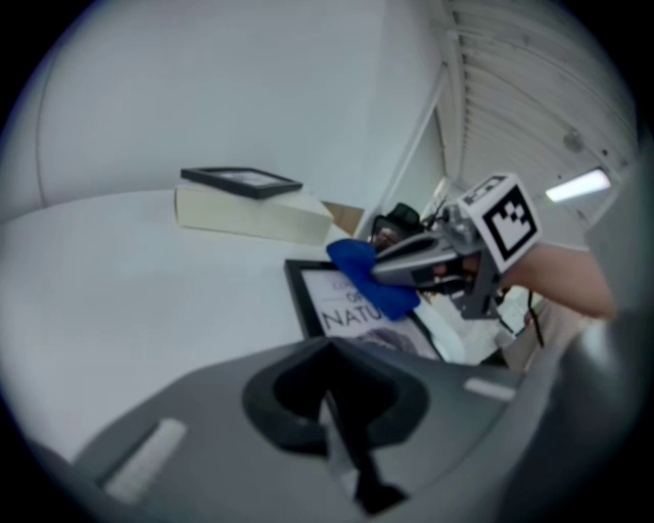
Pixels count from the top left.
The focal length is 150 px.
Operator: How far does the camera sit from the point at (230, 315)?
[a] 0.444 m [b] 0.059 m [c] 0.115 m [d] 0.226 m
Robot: c
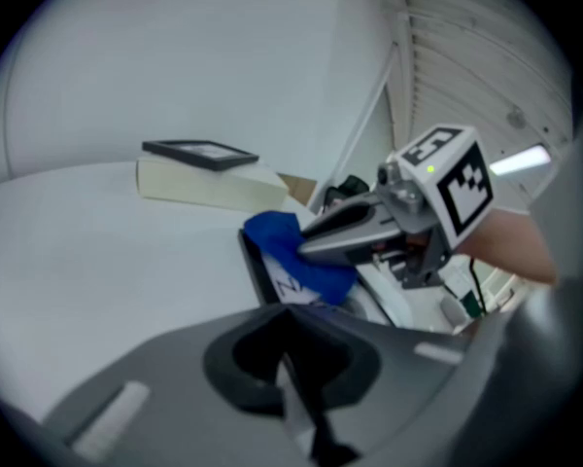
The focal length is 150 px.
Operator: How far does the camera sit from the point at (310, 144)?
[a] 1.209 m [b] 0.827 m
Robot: b
